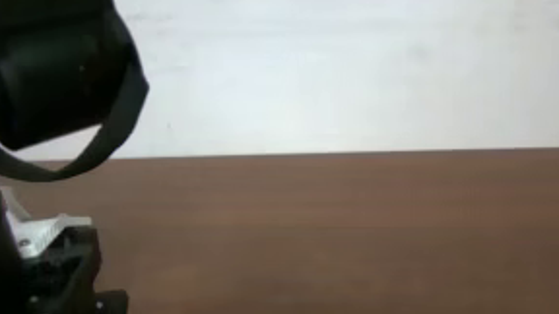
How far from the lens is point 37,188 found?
27.17 inches

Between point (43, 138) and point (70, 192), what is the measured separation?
0.391 meters

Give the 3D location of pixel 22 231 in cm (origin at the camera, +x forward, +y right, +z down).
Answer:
(35.3, -13.3, 4.0)

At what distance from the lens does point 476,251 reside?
441mm

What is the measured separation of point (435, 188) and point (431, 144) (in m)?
0.086

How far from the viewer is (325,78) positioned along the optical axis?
62.5 centimetres

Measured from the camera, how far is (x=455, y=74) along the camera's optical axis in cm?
58.3

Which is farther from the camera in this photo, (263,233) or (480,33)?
(480,33)

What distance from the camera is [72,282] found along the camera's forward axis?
0.967 ft

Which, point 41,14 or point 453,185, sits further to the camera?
point 453,185

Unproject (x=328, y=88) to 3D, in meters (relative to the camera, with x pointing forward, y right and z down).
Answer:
(0.627, 0.050, -0.066)

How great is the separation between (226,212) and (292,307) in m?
0.169

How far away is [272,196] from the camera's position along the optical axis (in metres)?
0.583

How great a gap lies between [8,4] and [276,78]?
379mm

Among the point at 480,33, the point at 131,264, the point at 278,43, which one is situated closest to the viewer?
the point at 131,264

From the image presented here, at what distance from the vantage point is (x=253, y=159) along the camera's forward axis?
2.203ft

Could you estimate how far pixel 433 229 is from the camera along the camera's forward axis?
18.83 inches

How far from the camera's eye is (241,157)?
682 millimetres

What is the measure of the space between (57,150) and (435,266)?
487mm

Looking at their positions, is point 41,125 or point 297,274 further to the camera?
point 297,274

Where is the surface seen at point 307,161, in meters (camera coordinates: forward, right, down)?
(0.643, 0.030, 0.006)

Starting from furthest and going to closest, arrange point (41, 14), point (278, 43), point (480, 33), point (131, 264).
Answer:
point (278, 43), point (480, 33), point (131, 264), point (41, 14)

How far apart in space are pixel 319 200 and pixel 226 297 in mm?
149
